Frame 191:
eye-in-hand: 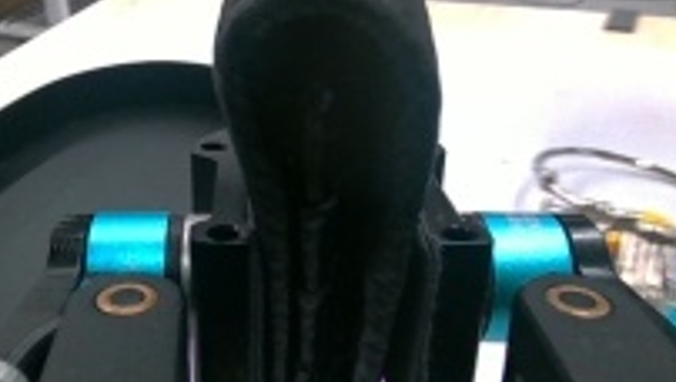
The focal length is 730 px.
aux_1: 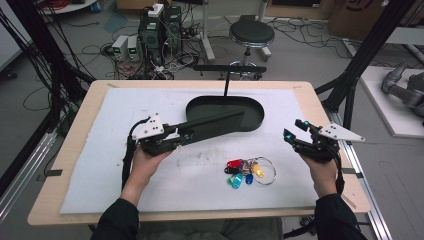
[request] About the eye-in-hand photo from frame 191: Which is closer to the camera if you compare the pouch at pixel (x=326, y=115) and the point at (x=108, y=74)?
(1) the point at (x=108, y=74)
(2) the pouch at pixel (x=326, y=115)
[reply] 2
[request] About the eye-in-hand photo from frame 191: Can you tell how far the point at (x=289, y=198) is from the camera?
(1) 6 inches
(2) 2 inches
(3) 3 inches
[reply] 3
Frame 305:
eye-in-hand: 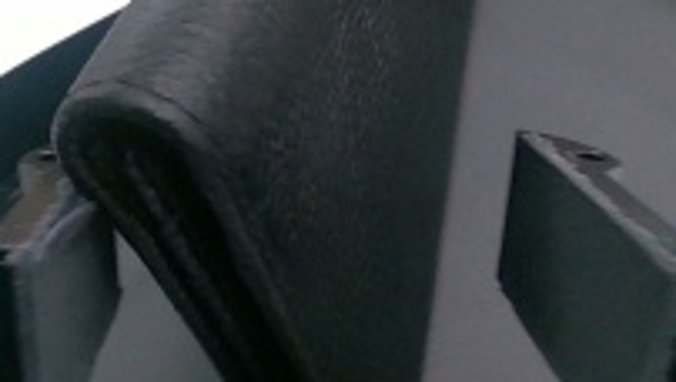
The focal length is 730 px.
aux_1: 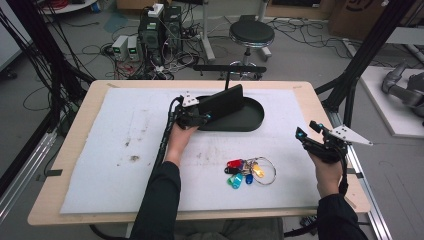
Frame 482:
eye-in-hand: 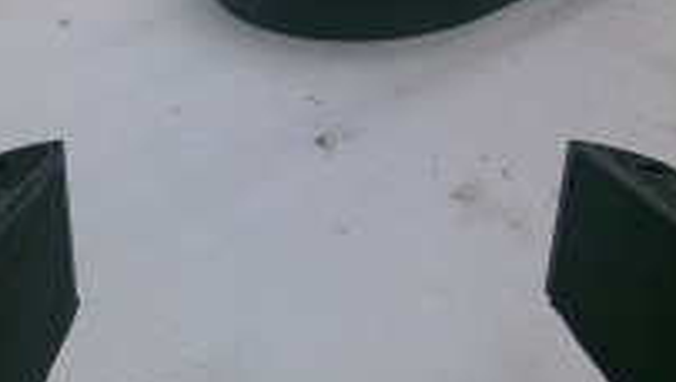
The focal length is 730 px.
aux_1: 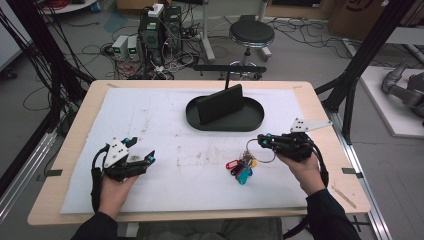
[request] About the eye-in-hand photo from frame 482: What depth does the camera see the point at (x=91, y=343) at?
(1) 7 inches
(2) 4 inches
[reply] 1
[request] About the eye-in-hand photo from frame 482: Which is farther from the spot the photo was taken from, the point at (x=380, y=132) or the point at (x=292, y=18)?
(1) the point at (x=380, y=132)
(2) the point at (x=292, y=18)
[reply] 2
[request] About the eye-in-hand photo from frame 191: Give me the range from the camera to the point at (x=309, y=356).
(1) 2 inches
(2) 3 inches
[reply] 2
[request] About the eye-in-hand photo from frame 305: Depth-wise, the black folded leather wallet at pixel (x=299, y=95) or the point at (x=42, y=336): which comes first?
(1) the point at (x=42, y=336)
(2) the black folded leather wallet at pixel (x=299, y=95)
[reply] 1
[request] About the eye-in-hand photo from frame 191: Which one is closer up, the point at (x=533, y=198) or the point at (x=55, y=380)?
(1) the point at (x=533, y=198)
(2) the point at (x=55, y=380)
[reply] 2
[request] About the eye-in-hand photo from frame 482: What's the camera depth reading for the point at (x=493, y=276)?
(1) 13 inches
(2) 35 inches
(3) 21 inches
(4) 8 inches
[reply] 4
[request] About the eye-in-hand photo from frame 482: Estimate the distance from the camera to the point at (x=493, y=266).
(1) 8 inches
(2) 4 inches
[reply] 1
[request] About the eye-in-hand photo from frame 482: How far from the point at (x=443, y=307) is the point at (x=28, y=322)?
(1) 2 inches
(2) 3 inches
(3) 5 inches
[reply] 3
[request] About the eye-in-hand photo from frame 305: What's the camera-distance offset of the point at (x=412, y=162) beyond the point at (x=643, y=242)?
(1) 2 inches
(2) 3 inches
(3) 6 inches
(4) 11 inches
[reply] 2
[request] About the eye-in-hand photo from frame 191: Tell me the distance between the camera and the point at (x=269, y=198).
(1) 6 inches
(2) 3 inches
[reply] 2
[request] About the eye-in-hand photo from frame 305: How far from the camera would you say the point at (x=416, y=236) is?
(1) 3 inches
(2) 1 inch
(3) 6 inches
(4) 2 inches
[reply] 3
